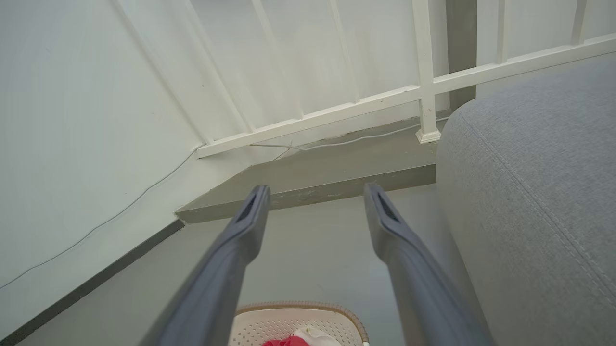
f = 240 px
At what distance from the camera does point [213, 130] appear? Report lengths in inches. approximately 37 in
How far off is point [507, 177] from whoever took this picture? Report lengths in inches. approximately 10 in
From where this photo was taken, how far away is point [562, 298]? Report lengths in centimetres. approximately 17 cm
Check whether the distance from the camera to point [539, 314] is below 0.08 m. nope
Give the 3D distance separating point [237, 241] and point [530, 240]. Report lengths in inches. approximately 10 in
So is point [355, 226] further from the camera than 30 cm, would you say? yep
